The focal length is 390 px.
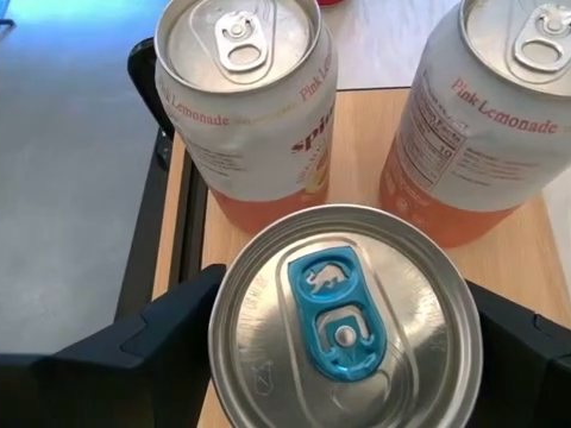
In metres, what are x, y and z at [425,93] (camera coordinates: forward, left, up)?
(0.133, -0.047, 0.041)

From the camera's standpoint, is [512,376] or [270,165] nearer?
[512,376]

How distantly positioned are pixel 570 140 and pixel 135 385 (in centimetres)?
13.0

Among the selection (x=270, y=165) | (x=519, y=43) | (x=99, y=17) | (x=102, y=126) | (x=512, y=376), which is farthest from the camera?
(x=99, y=17)

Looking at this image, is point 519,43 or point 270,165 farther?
point 270,165

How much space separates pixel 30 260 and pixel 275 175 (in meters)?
1.21

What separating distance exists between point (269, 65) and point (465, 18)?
0.200ft

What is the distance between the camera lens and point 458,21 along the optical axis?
0.12 m

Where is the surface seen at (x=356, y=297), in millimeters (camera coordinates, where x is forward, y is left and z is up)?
(78, -14, -17)

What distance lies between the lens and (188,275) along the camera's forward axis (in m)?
0.25

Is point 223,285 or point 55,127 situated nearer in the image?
point 223,285

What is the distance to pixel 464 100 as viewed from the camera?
120 millimetres

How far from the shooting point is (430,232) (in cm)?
19.4

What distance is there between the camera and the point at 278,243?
0.09 metres

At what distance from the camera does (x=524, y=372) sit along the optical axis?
0.06 meters

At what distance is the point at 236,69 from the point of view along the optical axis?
11.4 centimetres

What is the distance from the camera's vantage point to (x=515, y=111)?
11.2 cm

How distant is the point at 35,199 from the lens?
1170 mm

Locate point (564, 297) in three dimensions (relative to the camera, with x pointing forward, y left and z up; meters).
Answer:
(0.199, -0.141, -0.043)

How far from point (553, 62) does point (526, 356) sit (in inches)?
3.40

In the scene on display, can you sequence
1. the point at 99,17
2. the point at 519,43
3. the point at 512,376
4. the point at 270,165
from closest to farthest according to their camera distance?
1. the point at 512,376
2. the point at 519,43
3. the point at 270,165
4. the point at 99,17

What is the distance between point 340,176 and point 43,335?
1100mm

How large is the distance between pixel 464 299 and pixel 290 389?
4.0 cm
